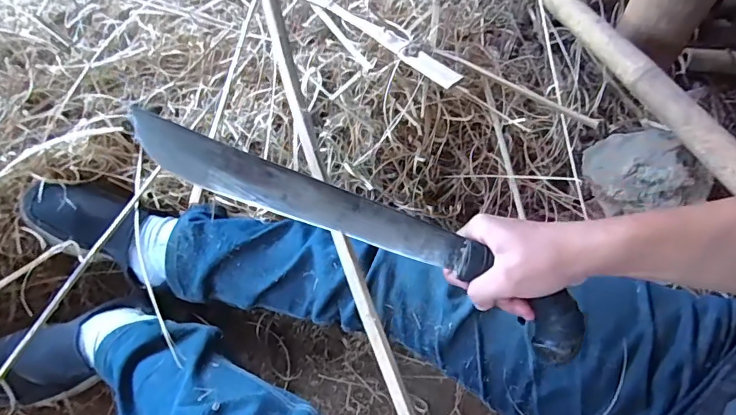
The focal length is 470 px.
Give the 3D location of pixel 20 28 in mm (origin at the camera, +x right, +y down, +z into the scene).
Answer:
(-505, -259, 677)

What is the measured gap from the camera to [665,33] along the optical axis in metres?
0.702

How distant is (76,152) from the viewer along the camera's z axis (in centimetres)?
62.9

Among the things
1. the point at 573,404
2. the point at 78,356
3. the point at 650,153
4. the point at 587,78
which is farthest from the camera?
the point at 587,78

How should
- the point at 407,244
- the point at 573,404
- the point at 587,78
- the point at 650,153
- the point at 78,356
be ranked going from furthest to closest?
1. the point at 587,78
2. the point at 650,153
3. the point at 78,356
4. the point at 573,404
5. the point at 407,244

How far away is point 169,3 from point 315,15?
234mm

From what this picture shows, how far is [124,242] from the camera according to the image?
0.632 m

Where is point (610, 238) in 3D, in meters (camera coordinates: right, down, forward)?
(0.175, 0.023, 0.337)

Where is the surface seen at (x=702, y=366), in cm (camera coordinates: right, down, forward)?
(28.5, 13.5, 39.6)

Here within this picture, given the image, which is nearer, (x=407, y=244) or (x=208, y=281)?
(x=407, y=244)

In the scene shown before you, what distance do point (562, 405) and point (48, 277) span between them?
0.679 metres

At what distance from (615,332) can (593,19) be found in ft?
1.528

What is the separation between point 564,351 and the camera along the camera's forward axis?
0.375 m

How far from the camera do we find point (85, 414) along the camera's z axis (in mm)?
642

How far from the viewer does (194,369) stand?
1.736 ft

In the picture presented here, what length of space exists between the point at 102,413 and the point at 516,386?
1.842 feet

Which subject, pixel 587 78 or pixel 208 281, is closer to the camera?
pixel 208 281

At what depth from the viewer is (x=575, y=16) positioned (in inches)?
27.24

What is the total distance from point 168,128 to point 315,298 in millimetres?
273

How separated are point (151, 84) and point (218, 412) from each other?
478 mm

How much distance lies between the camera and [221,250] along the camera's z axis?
58.8 centimetres

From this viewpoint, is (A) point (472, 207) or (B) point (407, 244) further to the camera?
(A) point (472, 207)

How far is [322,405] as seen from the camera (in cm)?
64.9
